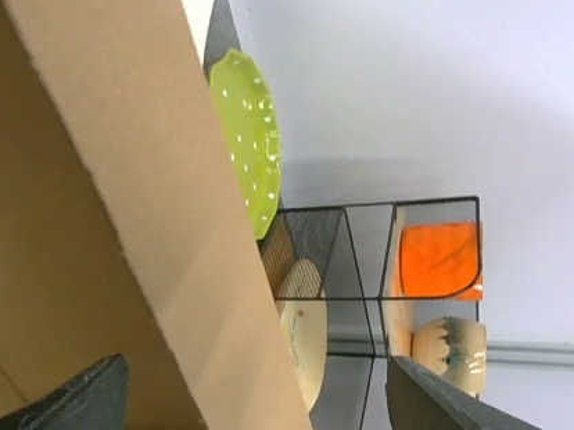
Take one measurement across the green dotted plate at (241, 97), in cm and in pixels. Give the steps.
Real size: about 18.5 cm
Edge pixels: (227, 51), (277, 210)
Size in the image = sqrt((277 - 227)^2 + (210 - 51)^2) = 167 px
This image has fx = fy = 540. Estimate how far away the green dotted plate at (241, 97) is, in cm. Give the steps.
Depth = focal length * real size / size in the image = 540 * 18.5 / 167 = 59.8 cm
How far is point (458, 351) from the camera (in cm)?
65.5
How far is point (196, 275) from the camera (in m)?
0.151
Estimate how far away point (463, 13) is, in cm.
53.9
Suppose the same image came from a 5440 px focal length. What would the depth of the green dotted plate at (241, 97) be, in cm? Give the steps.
Depth = focal length * real size / size in the image = 5440 * 18.5 / 167 = 602.6 cm
